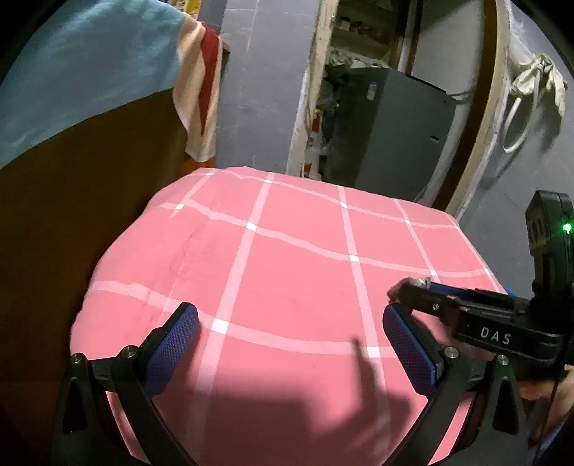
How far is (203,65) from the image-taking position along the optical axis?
0.825 ft

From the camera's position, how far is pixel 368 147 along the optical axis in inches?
36.14

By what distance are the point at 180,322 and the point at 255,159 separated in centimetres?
58.3

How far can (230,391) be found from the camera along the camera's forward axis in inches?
3.86

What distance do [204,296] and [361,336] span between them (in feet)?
0.37

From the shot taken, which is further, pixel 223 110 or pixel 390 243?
pixel 223 110

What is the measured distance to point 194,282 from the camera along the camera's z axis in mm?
141

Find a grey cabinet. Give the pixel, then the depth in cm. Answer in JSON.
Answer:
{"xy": [394, 125], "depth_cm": 84.6}

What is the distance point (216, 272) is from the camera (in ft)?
0.51

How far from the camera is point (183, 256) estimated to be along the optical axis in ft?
0.50

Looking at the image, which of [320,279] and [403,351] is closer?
[403,351]

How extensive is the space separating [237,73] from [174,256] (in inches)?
20.74

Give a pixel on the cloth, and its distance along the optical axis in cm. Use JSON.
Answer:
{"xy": [287, 251], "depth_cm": 19.5}

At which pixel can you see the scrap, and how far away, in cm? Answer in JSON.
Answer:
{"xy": [417, 281], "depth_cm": 16.2}

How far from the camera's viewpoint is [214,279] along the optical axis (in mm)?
150

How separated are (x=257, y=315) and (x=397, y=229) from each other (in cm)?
22.7

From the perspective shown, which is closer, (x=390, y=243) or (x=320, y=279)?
(x=320, y=279)

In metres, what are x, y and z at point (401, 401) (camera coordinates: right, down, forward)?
(0.074, 0.105, 0.102)

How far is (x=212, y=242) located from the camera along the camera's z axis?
0.570 ft

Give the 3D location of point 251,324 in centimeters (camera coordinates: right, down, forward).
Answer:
(-2.4, 5.4, 13.4)
